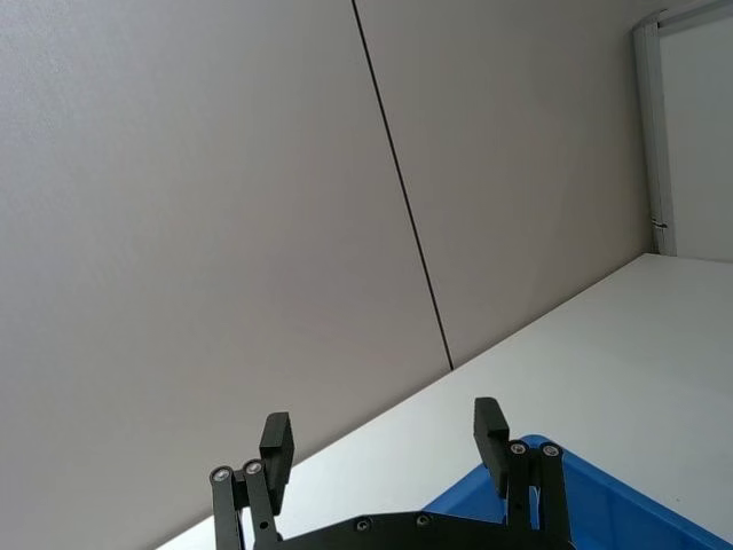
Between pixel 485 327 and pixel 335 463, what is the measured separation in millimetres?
281

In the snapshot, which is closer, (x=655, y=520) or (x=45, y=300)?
(x=655, y=520)

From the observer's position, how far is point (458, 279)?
0.60 m

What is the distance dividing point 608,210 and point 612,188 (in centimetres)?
3.4

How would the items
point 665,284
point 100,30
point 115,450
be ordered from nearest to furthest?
point 100,30
point 115,450
point 665,284

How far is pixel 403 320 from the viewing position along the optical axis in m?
0.57

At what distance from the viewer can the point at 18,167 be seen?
369mm

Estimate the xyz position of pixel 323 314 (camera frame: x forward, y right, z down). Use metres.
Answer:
(0.516, -0.051, 0.053)

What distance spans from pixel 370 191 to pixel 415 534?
43.2cm

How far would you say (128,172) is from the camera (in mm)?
406

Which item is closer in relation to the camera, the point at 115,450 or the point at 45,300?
the point at 45,300

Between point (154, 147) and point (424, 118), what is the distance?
0.30m

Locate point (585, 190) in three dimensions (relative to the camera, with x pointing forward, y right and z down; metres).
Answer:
(0.680, 0.329, -0.117)

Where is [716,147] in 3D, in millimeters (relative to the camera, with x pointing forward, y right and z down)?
(621, 483, -168)

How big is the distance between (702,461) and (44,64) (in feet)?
2.10

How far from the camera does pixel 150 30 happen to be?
39.9 centimetres

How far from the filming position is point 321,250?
1.652ft

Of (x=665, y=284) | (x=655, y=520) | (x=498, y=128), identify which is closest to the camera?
(x=655, y=520)

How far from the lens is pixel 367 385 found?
55.6 cm

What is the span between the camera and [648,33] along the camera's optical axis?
63.2 centimetres

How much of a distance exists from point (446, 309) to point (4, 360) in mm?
468

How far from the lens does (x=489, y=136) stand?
1.916 ft

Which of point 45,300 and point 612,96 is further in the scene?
point 612,96
